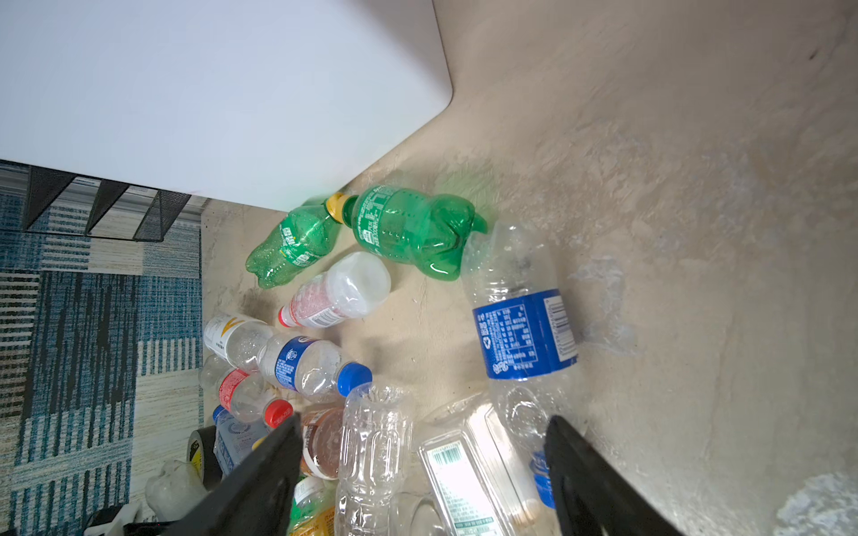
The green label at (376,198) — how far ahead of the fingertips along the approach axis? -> 186 millimeters
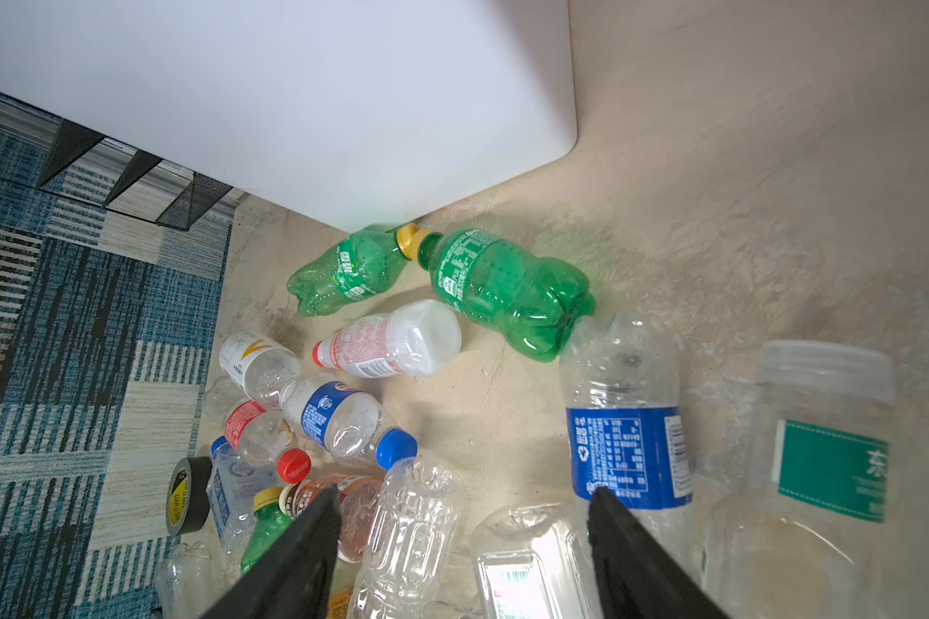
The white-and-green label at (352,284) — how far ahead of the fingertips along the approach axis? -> 263 millimeters
